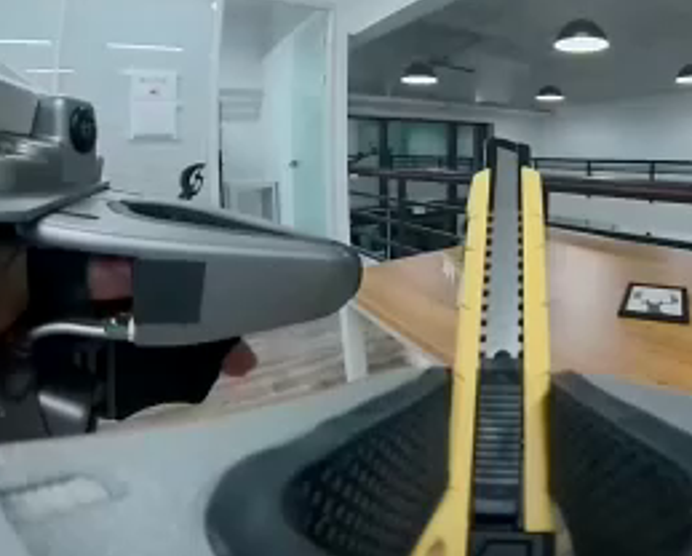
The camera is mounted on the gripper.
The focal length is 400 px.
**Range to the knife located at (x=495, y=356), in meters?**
The depth is 0.116 m.

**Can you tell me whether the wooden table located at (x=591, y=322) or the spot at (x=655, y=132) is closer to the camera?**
The wooden table located at (x=591, y=322) sits closer.

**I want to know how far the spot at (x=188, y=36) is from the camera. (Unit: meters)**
Around 2.770 m.

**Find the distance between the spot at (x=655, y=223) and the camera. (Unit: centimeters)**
Somewhere near 513.4 cm.

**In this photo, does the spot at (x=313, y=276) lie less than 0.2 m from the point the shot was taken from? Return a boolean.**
True

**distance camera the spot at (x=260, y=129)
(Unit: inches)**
It's about 194.1 in away.

